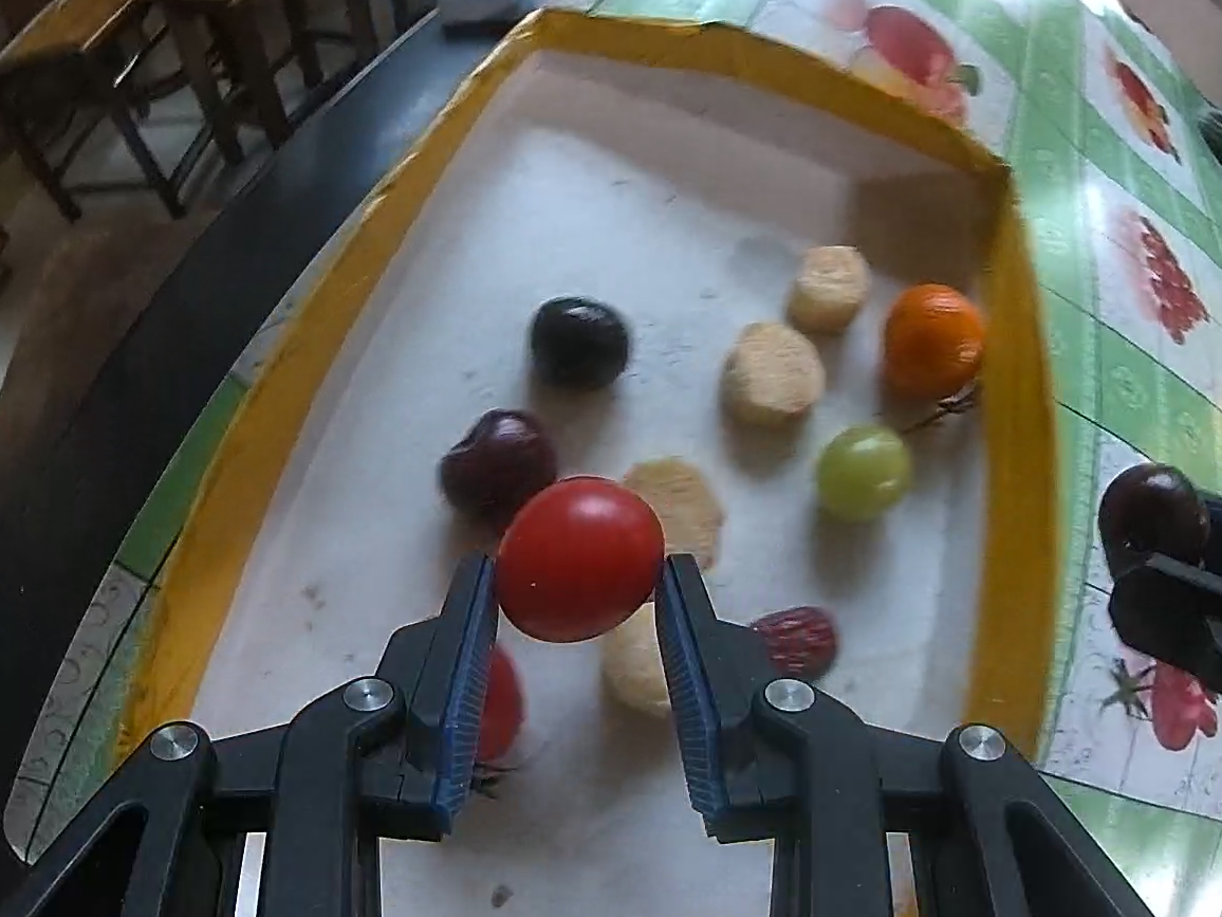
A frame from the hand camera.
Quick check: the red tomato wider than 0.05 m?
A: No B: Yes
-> A
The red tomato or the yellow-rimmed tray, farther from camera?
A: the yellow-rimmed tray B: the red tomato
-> A
